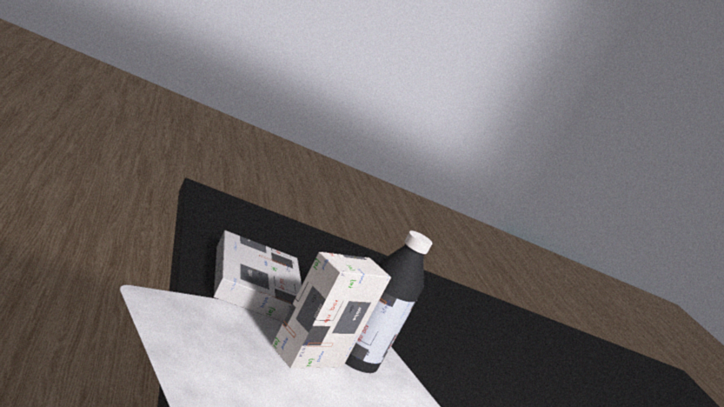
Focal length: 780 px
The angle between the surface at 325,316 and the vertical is 0 deg.
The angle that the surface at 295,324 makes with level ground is 90 deg.
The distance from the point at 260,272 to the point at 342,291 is 177 mm.
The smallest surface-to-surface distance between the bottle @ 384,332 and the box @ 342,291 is 8 mm.
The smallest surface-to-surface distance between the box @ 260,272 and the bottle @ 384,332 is 51 mm.
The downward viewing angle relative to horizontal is 15 deg.
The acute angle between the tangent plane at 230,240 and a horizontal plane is 0 deg.
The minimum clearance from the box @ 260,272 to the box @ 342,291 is 39 mm.
